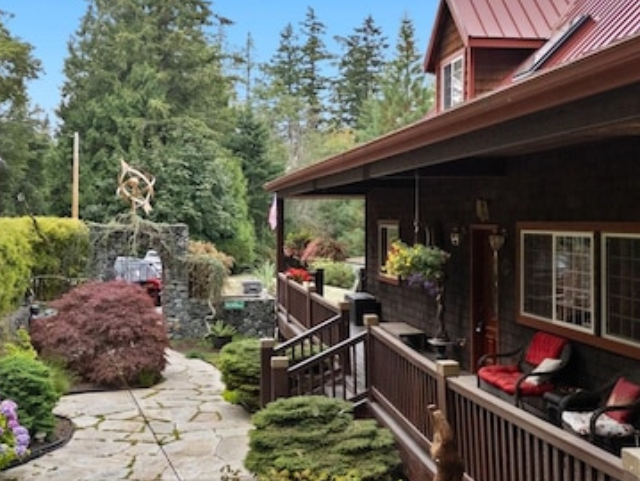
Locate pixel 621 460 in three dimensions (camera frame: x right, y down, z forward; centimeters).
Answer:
(121, 89, 295)

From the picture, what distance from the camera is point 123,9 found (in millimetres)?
28059

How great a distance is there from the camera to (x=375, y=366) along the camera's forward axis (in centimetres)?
677

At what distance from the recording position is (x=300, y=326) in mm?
11027

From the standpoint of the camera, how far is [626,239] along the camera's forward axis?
5586 millimetres

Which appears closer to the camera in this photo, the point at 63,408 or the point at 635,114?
the point at 635,114

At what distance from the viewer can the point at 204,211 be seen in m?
24.9

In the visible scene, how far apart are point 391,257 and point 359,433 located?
3180mm

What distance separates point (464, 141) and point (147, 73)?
2430 cm

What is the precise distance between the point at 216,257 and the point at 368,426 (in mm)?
10807

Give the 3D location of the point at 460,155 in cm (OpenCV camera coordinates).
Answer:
(89, -54, 457)

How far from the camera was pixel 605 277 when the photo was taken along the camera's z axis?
227 inches

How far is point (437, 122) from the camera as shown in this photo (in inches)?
170

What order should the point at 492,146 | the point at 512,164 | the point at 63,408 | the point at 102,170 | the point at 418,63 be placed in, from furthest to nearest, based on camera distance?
the point at 418,63
the point at 102,170
the point at 63,408
the point at 512,164
the point at 492,146

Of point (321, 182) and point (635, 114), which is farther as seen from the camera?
point (321, 182)

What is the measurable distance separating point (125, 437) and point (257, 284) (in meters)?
10.5

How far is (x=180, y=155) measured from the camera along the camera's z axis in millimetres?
25632

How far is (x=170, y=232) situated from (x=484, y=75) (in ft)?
27.8

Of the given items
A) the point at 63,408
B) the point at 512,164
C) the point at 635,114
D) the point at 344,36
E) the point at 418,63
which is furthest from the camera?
the point at 344,36

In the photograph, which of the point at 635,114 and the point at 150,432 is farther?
the point at 150,432

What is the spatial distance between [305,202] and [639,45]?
25272 millimetres

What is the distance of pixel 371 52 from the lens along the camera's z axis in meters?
40.0

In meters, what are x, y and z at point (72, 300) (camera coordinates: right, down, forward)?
(-4.09, 0.98, 11.65)
